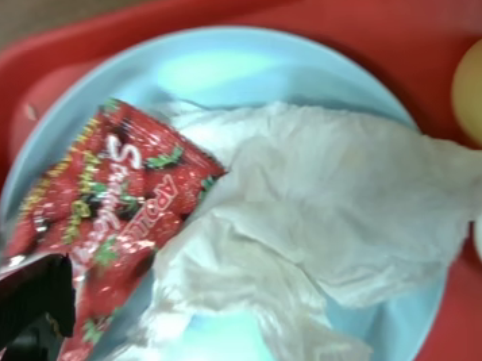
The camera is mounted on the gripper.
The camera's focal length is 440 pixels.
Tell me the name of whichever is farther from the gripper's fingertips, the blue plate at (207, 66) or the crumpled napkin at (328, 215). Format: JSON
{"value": "blue plate"}
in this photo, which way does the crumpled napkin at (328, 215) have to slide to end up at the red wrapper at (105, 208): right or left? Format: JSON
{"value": "left"}
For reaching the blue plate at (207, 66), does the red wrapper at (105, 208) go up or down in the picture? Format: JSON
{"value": "up"}
